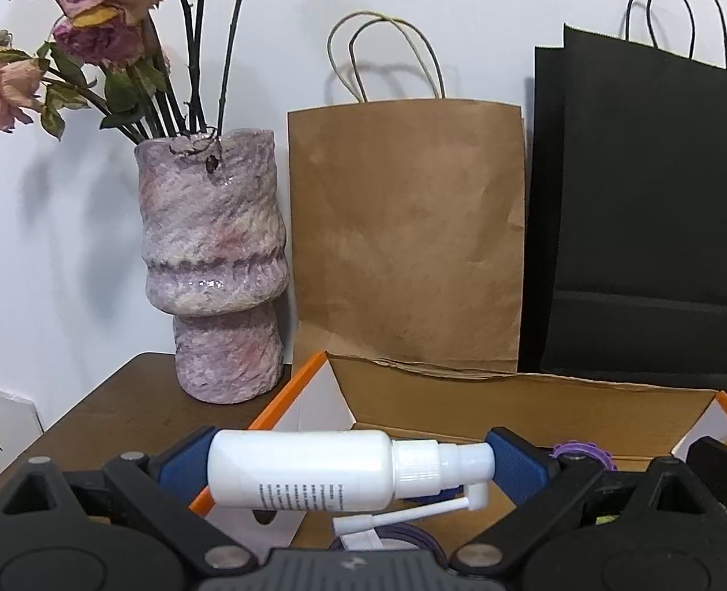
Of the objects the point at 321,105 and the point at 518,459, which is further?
the point at 321,105

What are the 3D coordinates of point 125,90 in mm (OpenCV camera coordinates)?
(-202, -180, 298)

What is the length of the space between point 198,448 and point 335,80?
1.212ft

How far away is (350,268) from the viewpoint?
1.228 ft

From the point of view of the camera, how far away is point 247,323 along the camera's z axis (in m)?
0.374

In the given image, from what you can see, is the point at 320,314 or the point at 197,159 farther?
the point at 320,314

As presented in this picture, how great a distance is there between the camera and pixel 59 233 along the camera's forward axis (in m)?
0.491

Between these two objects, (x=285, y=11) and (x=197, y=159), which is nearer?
(x=197, y=159)

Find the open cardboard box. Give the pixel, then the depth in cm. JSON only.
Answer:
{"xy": [502, 402], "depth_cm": 30.6}

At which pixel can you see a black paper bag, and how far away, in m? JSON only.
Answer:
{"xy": [664, 217], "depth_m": 0.267}

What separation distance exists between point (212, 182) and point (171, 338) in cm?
27.1

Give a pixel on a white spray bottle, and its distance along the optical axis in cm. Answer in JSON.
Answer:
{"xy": [312, 474], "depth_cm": 12.2}

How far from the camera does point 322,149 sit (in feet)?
1.197

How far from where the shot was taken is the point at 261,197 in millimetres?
342

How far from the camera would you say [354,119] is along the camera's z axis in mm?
348

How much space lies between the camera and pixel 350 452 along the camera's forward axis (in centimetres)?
12.6

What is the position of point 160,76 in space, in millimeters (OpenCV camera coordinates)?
(-156, -174, 279)

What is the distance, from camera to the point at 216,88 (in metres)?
0.399

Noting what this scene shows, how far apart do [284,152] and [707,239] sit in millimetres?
394

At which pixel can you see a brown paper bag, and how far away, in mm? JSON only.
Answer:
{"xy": [410, 229], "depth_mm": 351}

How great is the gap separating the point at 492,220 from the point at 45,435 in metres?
0.450
